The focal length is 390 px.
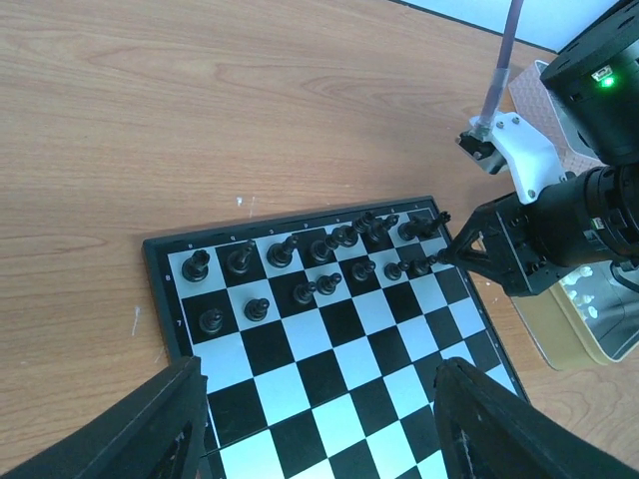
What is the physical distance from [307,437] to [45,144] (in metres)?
0.275

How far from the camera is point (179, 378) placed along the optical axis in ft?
0.257

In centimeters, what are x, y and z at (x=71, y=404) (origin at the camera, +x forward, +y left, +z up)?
(22.3, 14.2, -9.5)

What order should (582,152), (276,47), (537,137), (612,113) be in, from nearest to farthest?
1. (612,113)
2. (537,137)
3. (276,47)
4. (582,152)

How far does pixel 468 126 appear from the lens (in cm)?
28.3

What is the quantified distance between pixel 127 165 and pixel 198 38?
0.167 m

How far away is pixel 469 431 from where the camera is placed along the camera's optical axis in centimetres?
7.6

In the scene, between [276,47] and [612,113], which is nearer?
[612,113]

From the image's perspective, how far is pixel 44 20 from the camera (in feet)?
1.045

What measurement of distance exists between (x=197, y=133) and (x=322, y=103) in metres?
0.147

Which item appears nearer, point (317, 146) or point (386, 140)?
point (317, 146)

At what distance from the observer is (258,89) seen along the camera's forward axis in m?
0.386

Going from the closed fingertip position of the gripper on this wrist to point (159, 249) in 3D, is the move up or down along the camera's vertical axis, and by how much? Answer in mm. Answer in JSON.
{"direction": "up", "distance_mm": 29}

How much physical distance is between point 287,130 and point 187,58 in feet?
0.374

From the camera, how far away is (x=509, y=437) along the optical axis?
0.060m

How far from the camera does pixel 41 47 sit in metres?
0.308

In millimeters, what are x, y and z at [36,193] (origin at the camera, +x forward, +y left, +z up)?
(262, 190, 32)

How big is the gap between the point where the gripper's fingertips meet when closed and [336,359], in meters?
0.197

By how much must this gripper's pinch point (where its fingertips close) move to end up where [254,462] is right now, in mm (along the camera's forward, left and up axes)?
(141, 39, -100)

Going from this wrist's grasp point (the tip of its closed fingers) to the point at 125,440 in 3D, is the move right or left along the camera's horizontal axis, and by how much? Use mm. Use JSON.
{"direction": "left", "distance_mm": 30}

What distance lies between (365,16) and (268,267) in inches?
16.20

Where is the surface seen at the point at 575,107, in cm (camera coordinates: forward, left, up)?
(18.8, -12.7, 6.5)

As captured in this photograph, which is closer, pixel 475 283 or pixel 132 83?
pixel 132 83

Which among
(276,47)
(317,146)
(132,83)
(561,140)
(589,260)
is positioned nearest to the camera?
(589,260)

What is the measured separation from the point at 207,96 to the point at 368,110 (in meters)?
0.183

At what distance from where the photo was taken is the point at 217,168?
0.329 m

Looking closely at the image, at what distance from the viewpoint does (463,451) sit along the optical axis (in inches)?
3.15
